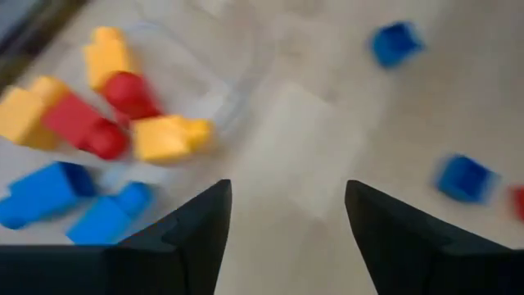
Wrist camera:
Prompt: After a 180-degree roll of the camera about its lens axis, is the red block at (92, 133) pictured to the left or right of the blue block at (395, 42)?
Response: right

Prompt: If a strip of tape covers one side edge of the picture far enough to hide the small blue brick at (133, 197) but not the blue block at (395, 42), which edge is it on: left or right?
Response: left

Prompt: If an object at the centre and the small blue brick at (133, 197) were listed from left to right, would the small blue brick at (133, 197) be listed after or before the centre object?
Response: before

